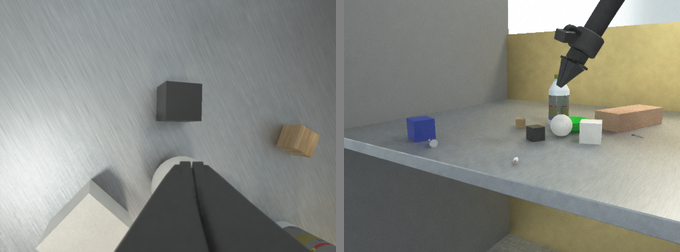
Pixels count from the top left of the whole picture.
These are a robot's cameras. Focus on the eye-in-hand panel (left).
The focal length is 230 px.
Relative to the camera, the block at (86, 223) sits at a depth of 17.1 centimetres.
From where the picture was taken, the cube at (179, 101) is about 20.9 centimetres away.
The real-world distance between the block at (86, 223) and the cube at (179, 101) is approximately 12.2 centimetres.
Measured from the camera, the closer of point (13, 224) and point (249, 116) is point (13, 224).
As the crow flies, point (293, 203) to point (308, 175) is 4.1 centimetres.
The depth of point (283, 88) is 28.5 centimetres.
